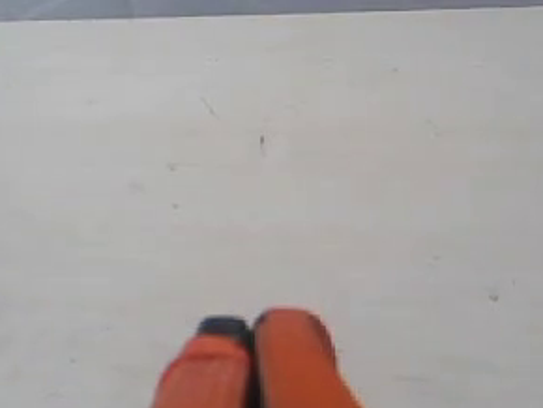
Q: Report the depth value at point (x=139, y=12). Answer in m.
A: Around 0.879 metres.
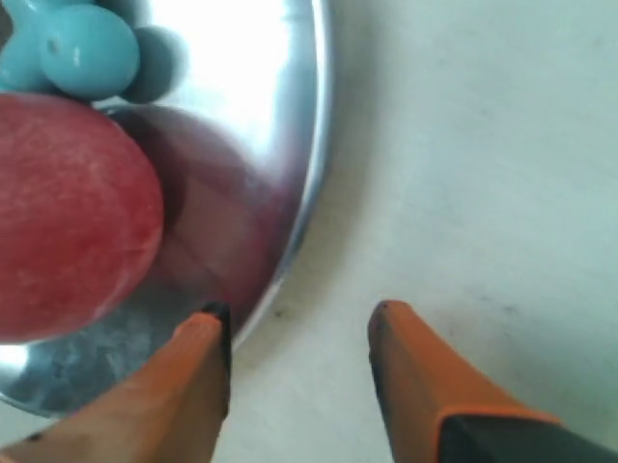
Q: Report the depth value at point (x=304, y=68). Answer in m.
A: Around 0.145 metres.
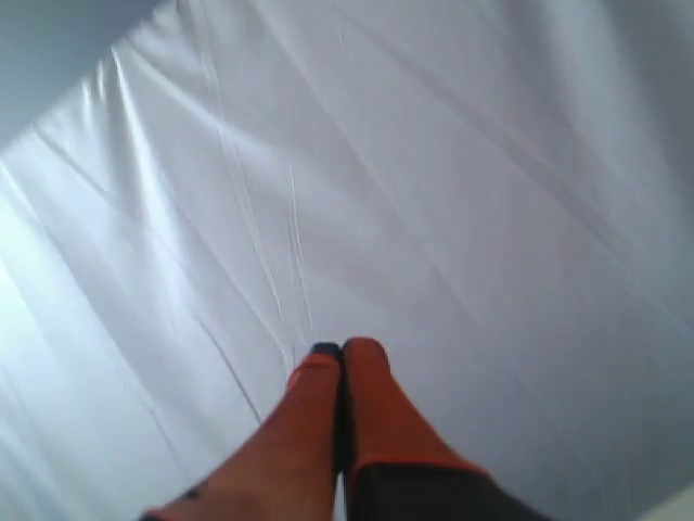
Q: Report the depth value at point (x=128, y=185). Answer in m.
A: Around 0.910 metres.
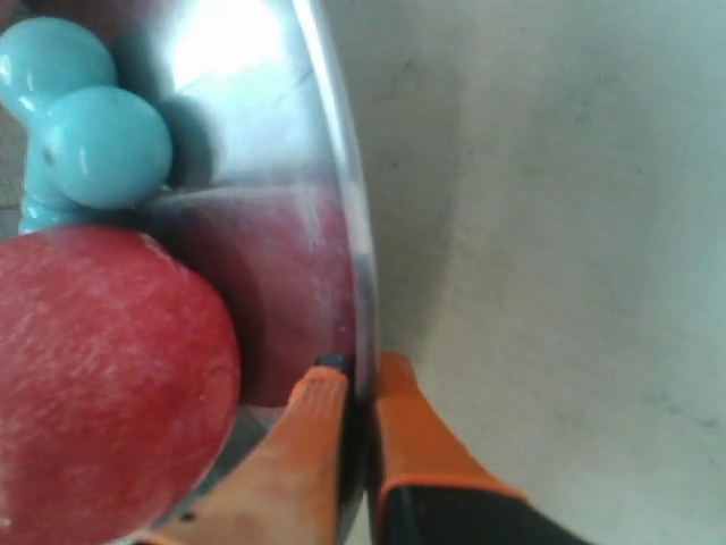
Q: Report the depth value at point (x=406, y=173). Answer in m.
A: Around 0.167 metres.
